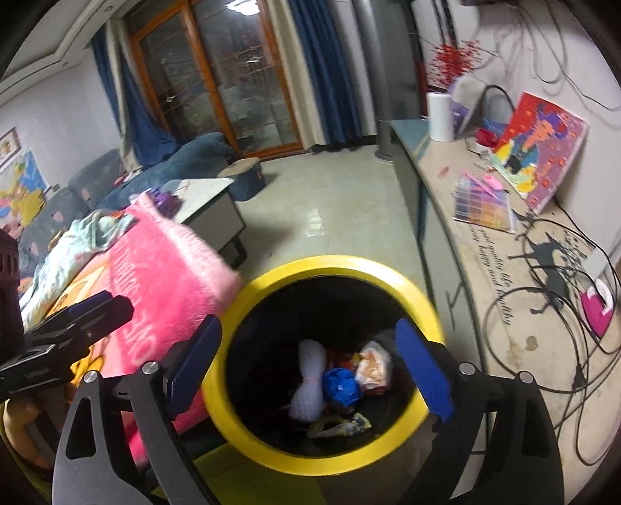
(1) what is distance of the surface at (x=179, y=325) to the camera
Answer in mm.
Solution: 240
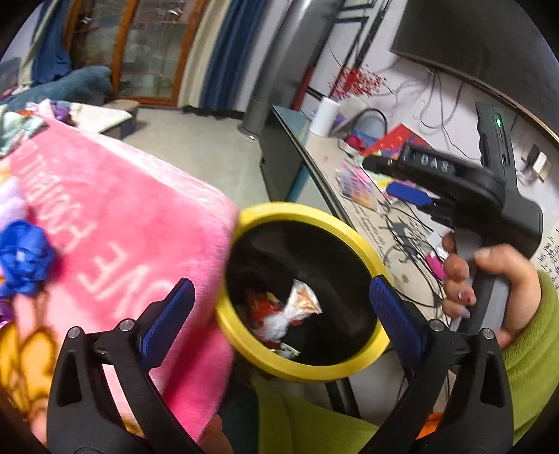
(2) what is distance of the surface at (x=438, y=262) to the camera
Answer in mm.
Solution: 520
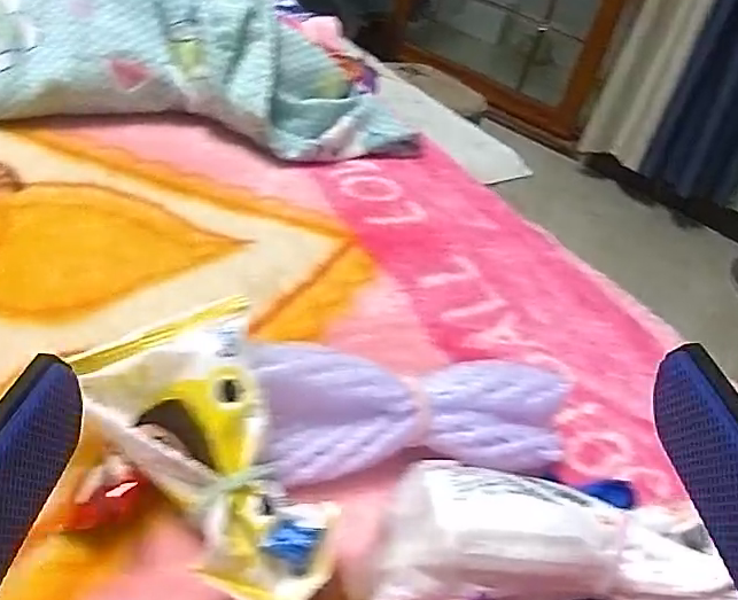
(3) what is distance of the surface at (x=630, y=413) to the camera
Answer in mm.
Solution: 380
